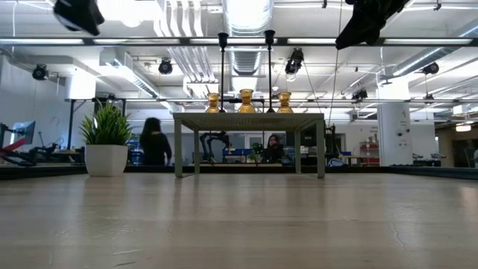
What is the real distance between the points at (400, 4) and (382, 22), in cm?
4.2
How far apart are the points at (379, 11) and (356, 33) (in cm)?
5.8
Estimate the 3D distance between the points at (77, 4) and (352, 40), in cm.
52.9
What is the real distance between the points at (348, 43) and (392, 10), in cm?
9.7
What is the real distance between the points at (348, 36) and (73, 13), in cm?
50.1
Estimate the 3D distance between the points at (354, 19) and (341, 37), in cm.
4.1
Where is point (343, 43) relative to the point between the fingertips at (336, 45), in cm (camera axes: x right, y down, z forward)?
2.0, -0.6, 0.7
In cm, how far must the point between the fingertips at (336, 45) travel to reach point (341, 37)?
2.3
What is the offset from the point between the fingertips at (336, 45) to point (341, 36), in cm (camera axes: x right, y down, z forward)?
0.2, -1.0, -2.2
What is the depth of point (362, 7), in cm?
48.5
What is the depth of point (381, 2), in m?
0.434
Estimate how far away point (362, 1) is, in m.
0.531
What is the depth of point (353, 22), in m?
0.509
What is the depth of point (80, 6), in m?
0.365
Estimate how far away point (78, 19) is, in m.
0.355
